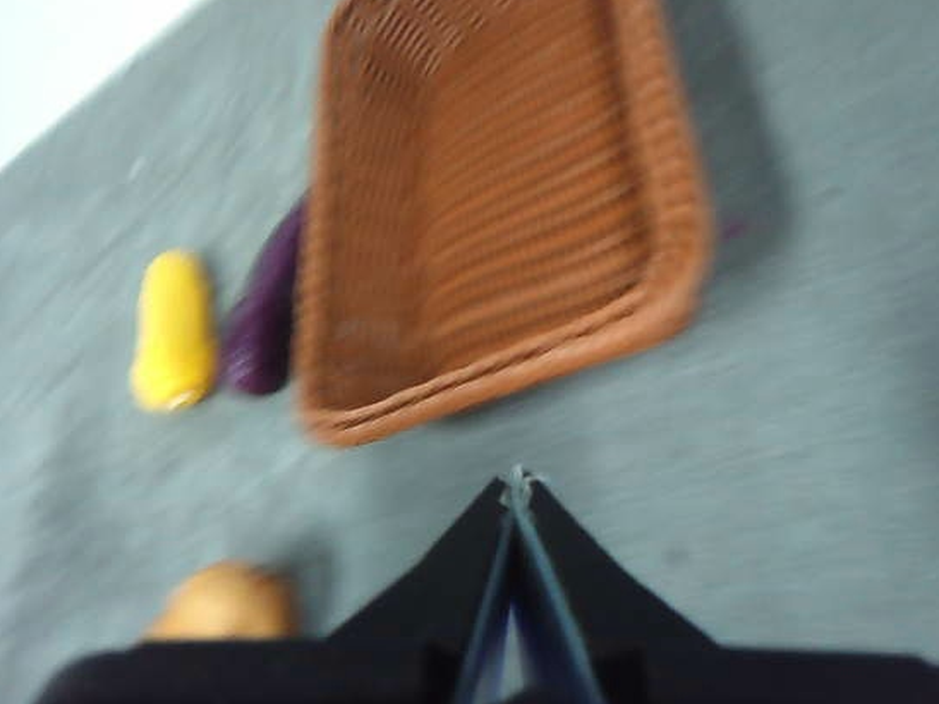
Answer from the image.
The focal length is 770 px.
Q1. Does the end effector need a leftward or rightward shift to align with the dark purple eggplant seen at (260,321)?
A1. Left

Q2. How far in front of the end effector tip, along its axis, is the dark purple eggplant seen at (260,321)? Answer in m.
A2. 0.296 metres

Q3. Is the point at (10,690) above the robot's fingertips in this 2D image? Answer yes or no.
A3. No

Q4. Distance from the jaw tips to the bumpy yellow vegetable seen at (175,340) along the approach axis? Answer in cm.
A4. 34.2 centimetres

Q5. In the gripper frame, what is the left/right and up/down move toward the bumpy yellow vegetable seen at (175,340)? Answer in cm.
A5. Left: 21.7 centimetres; down: 10.1 centimetres

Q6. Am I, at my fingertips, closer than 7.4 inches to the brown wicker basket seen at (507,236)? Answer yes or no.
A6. No

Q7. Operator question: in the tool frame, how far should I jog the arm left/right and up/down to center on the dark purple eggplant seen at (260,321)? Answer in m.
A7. Left: 0.147 metres; down: 0.072 metres

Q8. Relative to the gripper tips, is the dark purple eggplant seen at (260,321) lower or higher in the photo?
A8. Higher

